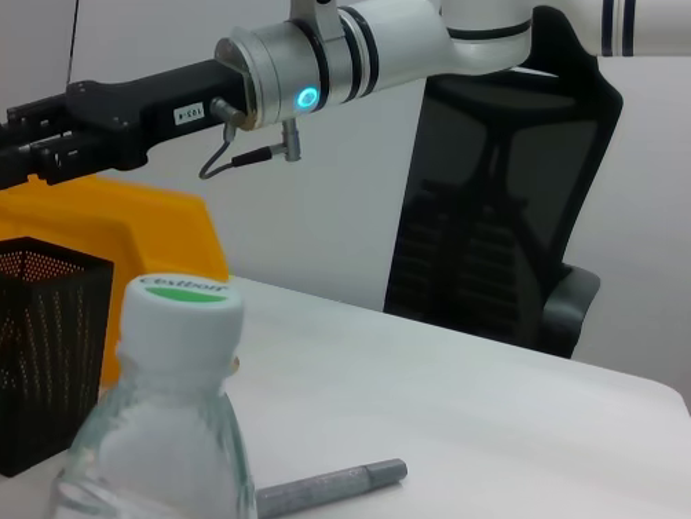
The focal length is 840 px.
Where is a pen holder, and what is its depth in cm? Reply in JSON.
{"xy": [19, 314], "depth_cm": 44.0}
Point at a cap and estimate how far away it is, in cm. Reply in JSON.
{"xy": [182, 321], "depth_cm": 20.3}
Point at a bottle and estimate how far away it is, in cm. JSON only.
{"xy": [157, 453], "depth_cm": 20.1}
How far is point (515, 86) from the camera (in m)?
1.765
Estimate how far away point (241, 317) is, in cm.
21.5
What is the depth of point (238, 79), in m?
0.497
